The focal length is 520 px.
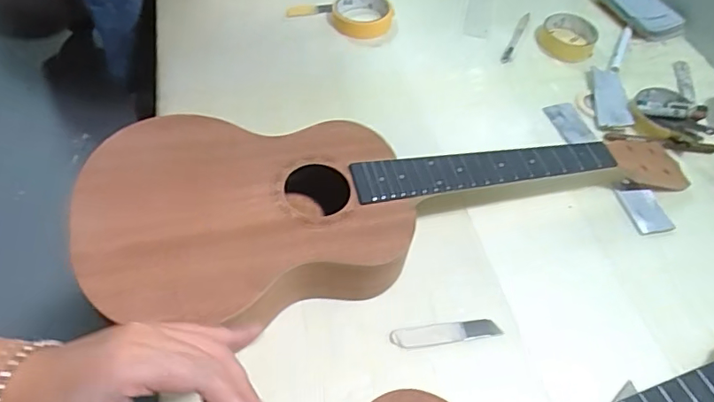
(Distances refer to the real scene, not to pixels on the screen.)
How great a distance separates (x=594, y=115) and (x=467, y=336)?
35.5 centimetres

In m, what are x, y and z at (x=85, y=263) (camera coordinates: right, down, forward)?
(-0.217, 0.050, 0.416)

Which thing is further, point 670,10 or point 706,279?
point 670,10

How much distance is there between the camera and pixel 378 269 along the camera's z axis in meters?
0.460

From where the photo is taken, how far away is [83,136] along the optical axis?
5.458ft

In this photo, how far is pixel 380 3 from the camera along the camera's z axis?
2.544 ft

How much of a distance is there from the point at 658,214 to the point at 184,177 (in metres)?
0.504

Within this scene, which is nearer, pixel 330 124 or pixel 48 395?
pixel 48 395

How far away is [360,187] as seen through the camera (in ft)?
1.624

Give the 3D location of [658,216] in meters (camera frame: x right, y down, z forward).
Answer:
(0.334, 0.017, 0.576)

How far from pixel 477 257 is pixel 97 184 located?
1.204ft

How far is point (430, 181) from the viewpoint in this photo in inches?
19.78

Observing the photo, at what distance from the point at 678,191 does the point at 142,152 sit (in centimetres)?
58.5

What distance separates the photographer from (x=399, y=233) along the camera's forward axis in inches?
18.50

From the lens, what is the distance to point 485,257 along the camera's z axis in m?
0.531

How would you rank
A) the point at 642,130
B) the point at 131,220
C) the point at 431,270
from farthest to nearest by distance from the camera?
the point at 642,130
the point at 431,270
the point at 131,220

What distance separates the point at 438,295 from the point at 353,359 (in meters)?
0.105

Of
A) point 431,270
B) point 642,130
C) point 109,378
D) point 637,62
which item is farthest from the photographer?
point 637,62

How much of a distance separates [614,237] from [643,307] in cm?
8.0

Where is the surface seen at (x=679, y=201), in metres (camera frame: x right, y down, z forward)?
(0.372, 0.001, 0.598)

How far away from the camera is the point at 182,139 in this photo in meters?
0.498

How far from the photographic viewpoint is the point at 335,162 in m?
0.509

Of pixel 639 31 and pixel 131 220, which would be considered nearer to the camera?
pixel 131 220
